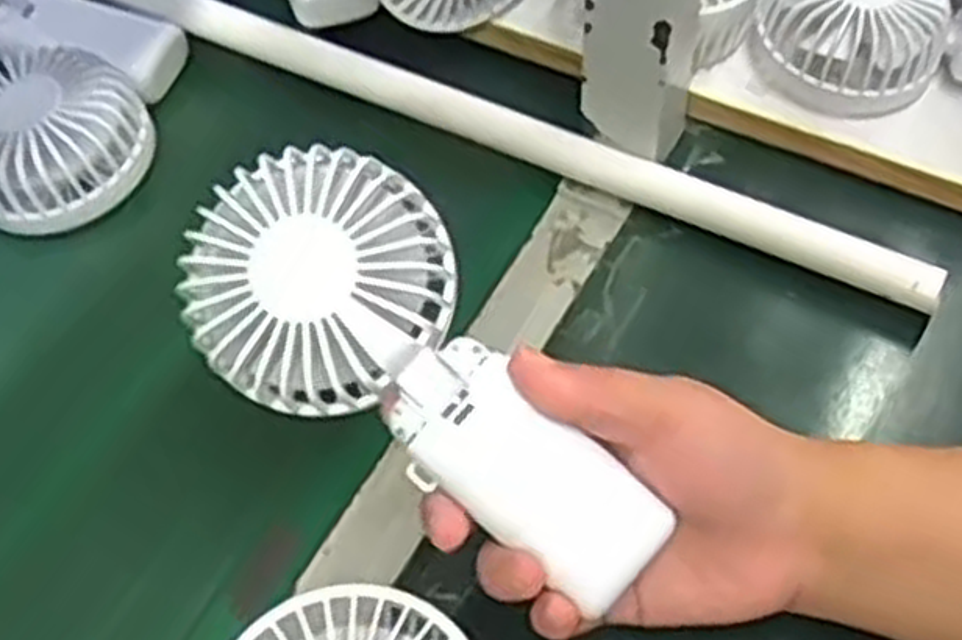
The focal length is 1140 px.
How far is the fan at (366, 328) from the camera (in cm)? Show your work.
Edge pixels: (200, 208), (676, 525)
Real size: about 18.6 cm
Size in the image = sqrt((676 - 200)^2 + (525 - 208)^2) = 572 px
Depth = focal length * real size / size in the image = 1140 * 18.6 / 572 = 37.1 cm
